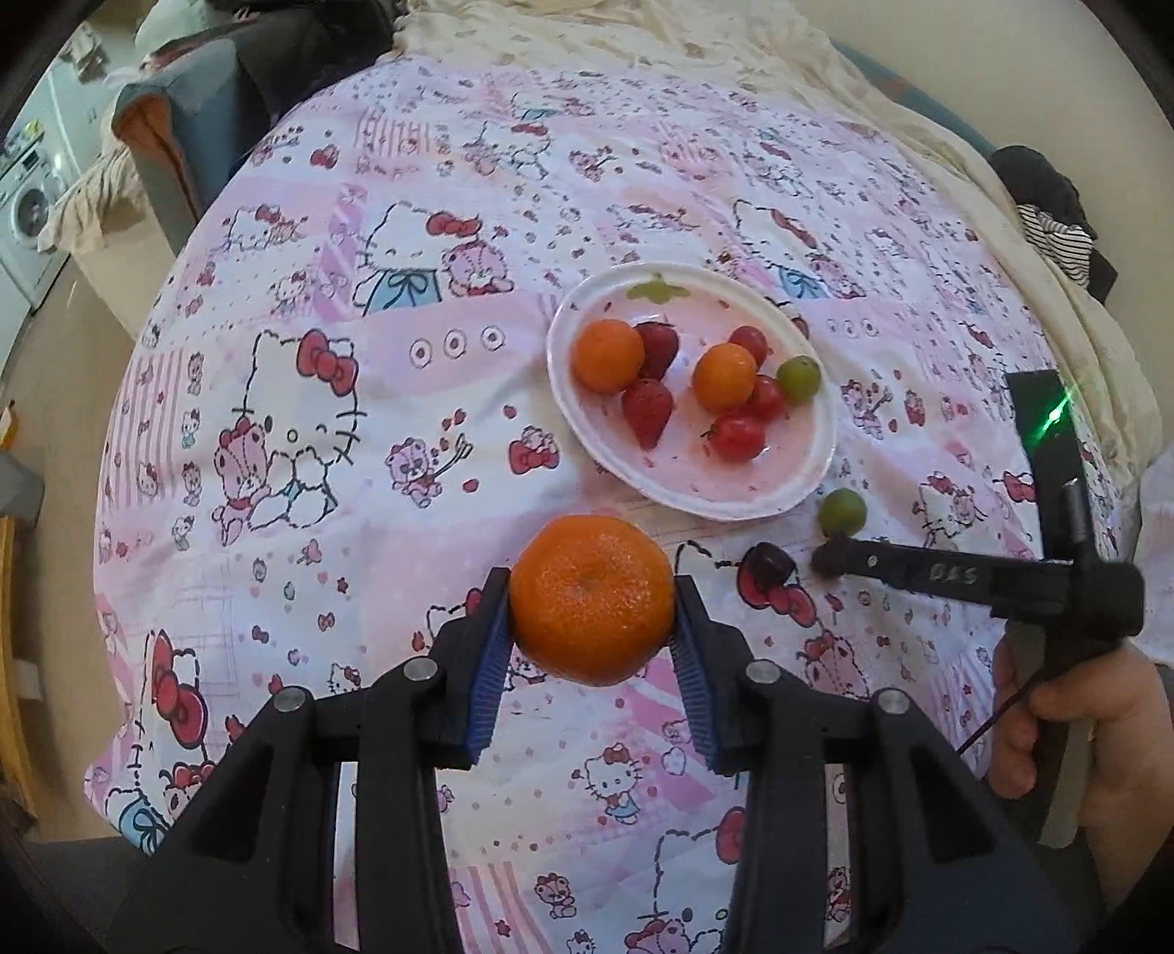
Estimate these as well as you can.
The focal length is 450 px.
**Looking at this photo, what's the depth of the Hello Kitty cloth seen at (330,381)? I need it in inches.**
9.0 inches

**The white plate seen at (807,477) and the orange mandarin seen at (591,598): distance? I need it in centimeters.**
21.1 centimeters

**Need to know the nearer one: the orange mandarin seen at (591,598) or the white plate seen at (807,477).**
The orange mandarin

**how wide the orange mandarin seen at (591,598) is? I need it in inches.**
1.5 inches

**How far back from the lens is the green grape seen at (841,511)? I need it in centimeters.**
25.0 centimeters

